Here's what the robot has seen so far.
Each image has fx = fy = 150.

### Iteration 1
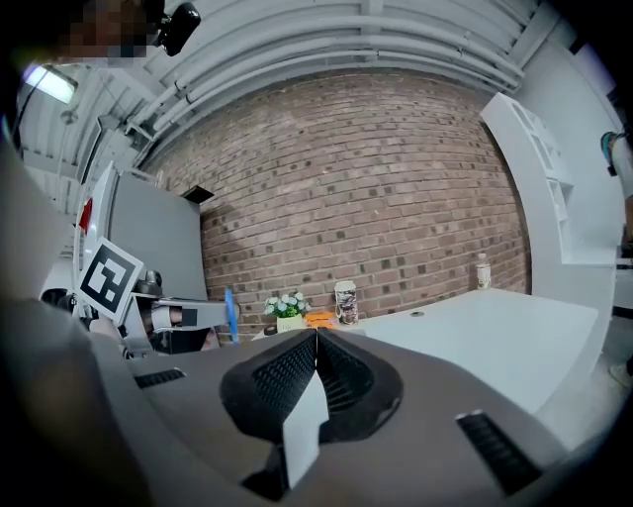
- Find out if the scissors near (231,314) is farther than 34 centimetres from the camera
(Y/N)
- N.

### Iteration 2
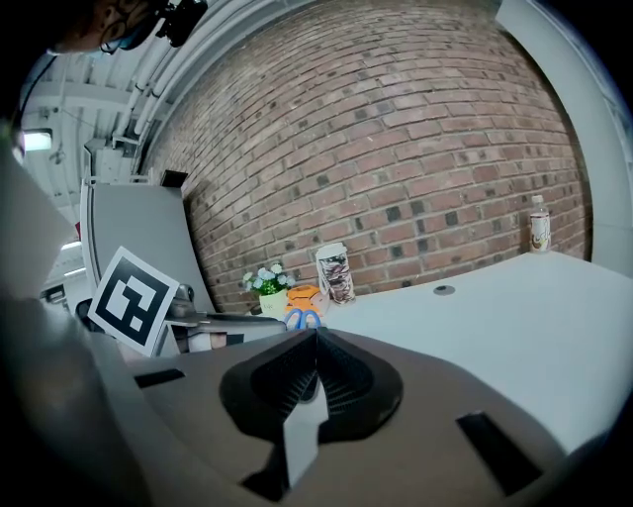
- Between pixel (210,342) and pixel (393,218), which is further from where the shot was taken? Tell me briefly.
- Pixel (393,218) is the more distant one.
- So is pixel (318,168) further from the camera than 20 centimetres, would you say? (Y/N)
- Y.
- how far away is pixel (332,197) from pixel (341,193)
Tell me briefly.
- It comes to 3.4 centimetres.
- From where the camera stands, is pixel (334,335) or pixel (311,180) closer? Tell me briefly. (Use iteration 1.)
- Pixel (334,335) sits closer.
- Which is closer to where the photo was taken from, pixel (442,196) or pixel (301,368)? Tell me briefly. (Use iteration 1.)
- Pixel (301,368) sits closer.
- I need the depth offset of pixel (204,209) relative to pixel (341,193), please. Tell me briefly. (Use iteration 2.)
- It's 23.5 centimetres farther away.
